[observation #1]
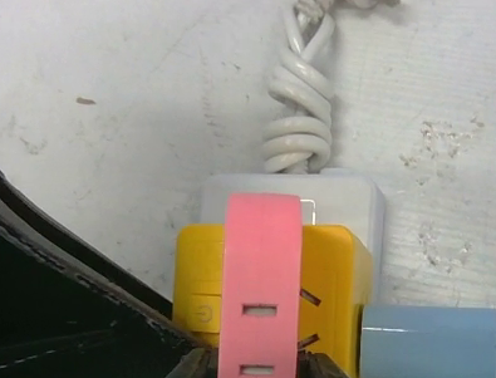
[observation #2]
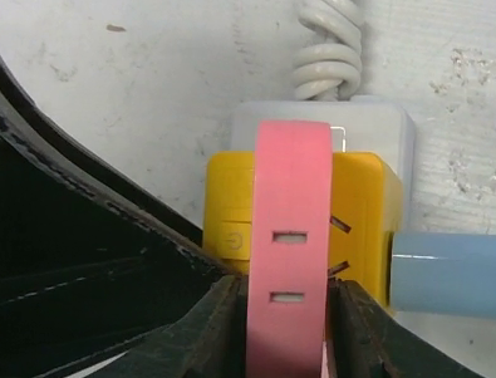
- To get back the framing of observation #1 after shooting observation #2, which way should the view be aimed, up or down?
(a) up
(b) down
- (a) up
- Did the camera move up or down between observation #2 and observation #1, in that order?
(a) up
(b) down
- (a) up
